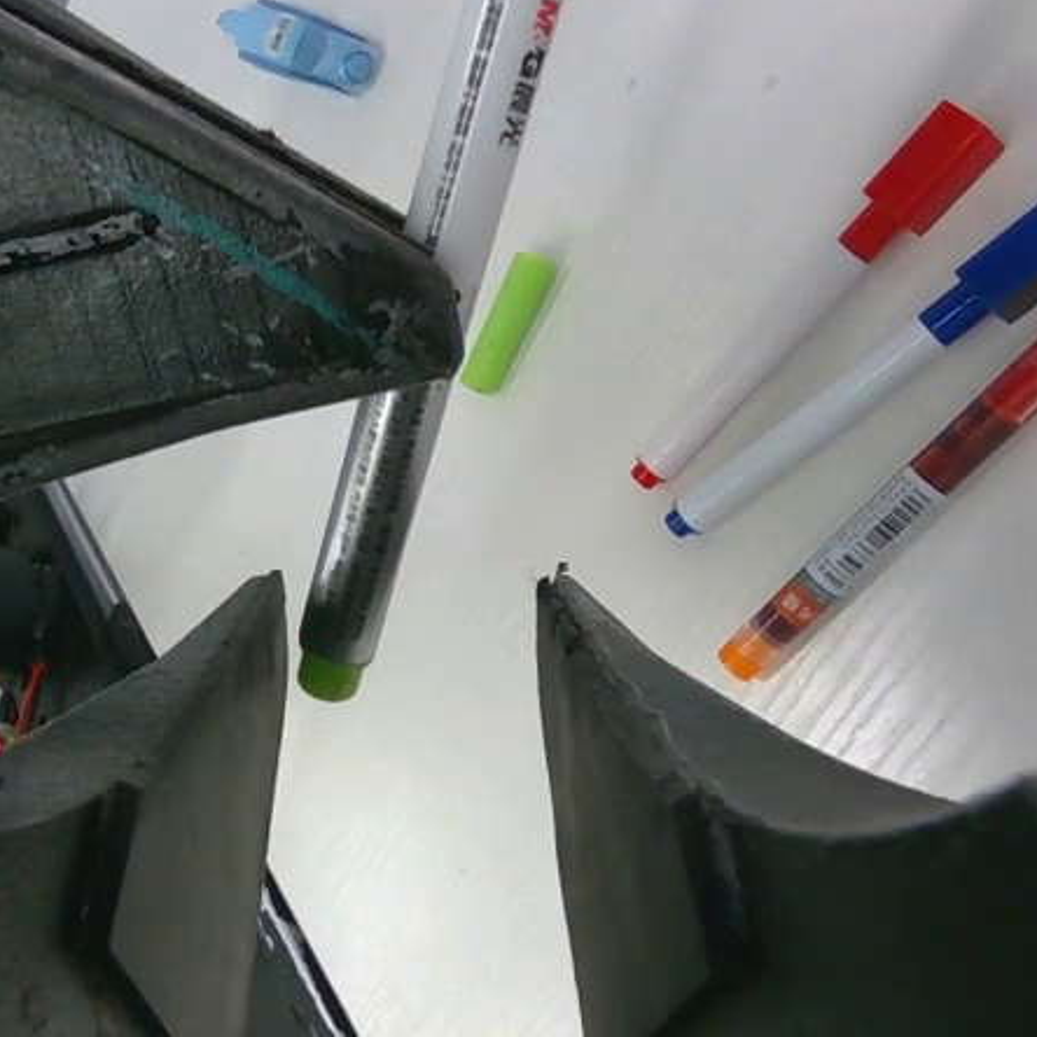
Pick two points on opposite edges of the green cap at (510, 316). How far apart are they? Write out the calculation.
Actual size ~ 4.2 cm
Opposite edges: (474, 390), (542, 255)
Size in pixels = sqrt((542 - 474)**2 + (390 - 255)**2) = 151 px
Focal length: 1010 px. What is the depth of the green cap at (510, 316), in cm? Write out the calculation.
Depth = focal length * actual size / size in pixels = 1010 * 4.2 / 151 = 28.1 cm
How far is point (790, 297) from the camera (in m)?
0.231
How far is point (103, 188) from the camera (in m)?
0.103
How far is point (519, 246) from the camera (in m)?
0.297
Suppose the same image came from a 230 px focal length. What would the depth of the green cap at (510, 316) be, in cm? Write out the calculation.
Depth = focal length * actual size / size in pixels = 230 * 4.2 / 151 = 6.4 cm
